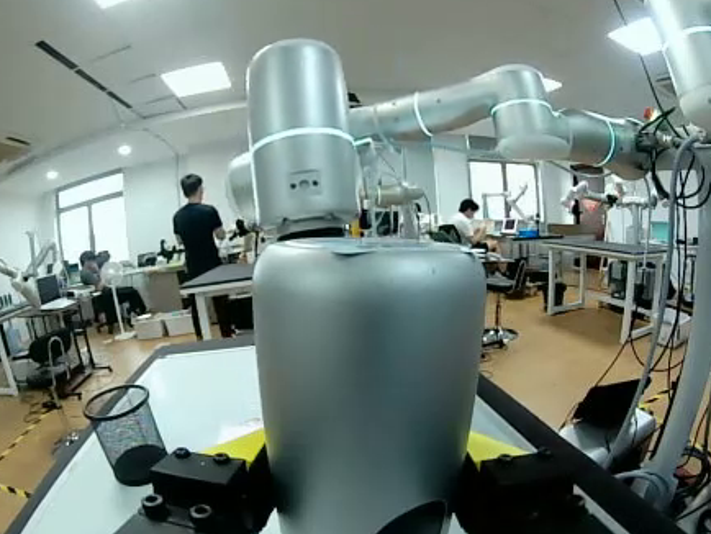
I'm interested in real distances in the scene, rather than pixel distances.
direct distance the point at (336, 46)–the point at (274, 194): 311 centimetres
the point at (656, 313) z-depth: 217 centimetres
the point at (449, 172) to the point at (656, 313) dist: 375 centimetres
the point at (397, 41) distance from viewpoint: 264 centimetres
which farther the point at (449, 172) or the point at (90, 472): the point at (449, 172)
